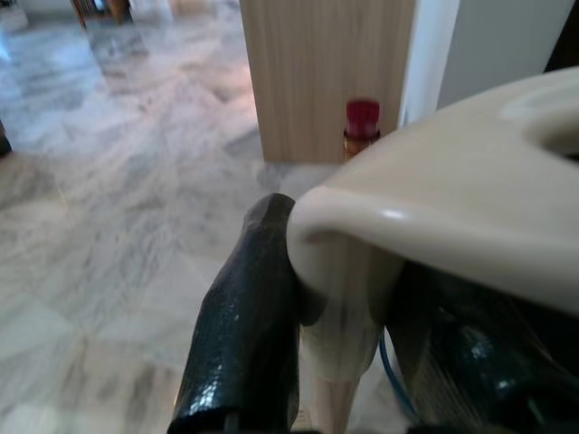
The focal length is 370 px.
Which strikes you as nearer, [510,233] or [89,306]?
[510,233]

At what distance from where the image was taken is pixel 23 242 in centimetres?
116.2

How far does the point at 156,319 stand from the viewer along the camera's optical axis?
0.92 metres

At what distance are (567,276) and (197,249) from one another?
41.99 inches

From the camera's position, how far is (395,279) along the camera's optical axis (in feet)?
0.23

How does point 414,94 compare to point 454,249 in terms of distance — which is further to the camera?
point 414,94

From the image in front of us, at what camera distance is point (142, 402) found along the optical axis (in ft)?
2.60

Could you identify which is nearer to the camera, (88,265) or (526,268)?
(526,268)

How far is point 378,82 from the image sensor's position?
1.09 metres

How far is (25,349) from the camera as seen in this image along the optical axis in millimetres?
898

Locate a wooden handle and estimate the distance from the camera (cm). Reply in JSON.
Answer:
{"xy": [337, 338], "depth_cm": 8.3}

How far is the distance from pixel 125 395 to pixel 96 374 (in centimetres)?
9.6

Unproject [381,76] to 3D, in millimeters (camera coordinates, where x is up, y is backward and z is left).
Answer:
(399, -1072, -269)

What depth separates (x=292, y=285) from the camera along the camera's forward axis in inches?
2.47

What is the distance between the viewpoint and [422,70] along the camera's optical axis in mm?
808

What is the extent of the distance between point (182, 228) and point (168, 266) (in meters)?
0.15

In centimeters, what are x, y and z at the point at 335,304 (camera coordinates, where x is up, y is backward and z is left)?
(-1.8, -6.9, -0.9)
